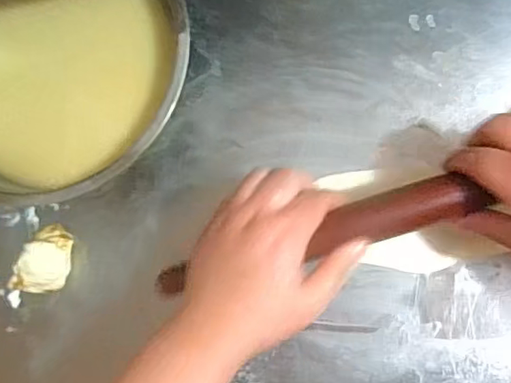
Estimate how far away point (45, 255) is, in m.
0.418
